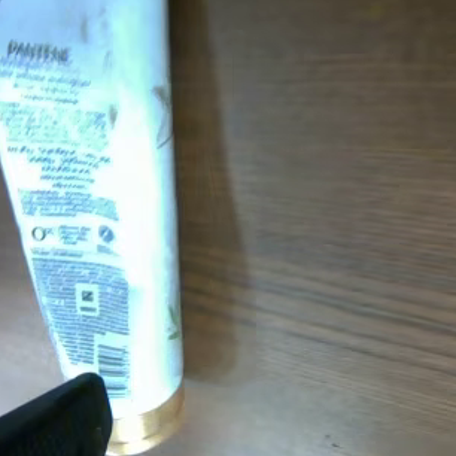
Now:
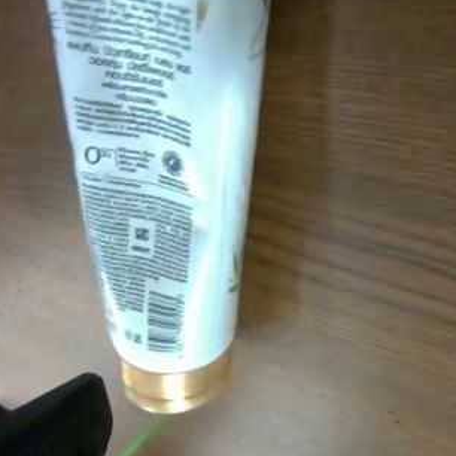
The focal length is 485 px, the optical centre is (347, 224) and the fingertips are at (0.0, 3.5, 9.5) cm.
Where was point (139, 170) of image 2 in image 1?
[79, 242]
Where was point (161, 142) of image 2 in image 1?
[95, 218]
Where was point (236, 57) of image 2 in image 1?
[146, 147]
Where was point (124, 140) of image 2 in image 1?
[64, 219]
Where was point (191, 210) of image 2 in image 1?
[126, 273]
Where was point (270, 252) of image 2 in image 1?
[204, 302]
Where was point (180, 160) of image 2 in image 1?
[113, 232]
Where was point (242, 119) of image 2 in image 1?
[160, 195]
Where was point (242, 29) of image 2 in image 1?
[147, 125]
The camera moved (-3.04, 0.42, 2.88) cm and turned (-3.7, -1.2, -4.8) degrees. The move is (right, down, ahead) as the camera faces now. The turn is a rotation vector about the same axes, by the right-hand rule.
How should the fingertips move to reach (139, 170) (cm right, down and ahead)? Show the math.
Same point in image 1: (79, 242)
Lens distortion: small
With the camera's turn undone = (79, 242) rotated by (3.7, 1.2, 4.8) degrees = (93, 189)
Parallax in x = 93 - 139 = -46 px
Pixels from centre = 93 - 347 = -254 px
Depth = (focal length * move right - pixels from centre * move ahead) / parallax = (485 * (-3.04) - (-254) * 2.88) / (-46) = (-1474.4 - (-731.52)) / (-46) = -742.88 / (-46) = 16.1 cm
Right of the camera = (x - centre x) * depth / focal length = (139 - 347) * 16.1 / 485 = -6.9 cm
Down from the camera = (y - centre y) * depth / focal length = (170 - 224) * 16.1 / 485 = -1.8 cm
From the fingertips = (right, down, depth) - fingertips = (-6.9, -1.8, 16.1) - (0.0, 3.5, 9.5) = (-6.9, -5.3, 6.6) cm
Would closing now pinch that exact spot? no
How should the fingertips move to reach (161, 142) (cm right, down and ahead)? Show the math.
Same point in image 1: (95, 218)
Lens distortion: small
With the camera's turn undone = (95, 218) rotated by (3.7, 1.2, 4.8) degrees = (109, 166)
Parallax in x = 109 - 161 = -52 px
Pixels from centre = 109 - 347 = -238 px
Depth = (focal length * move right - pixels from centre * move ahead) / parallax = (485 * (-3.04) - (-238) * 2.88) / (-52) = (-1474.4 - (-685.44)) / (-52) = -788.96 / (-52) = 15.2 cm
Right of the camera = (x - centre x) * depth / focal length = (161 - 347) * 15.2 / 485 = -5.8 cm
Down from the camera = (y - centre y) * depth / focal length = (142 - 224) * 15.2 / 485 = -2.6 cm
From the fingertips = (right, down, depth) - fingertips = (-5.8, -2.6, 15.2) - (0.0, 3.5, 9.5) = (-5.8, -6.1, 5.7) cm
Would closing now pinch that exact spot? no
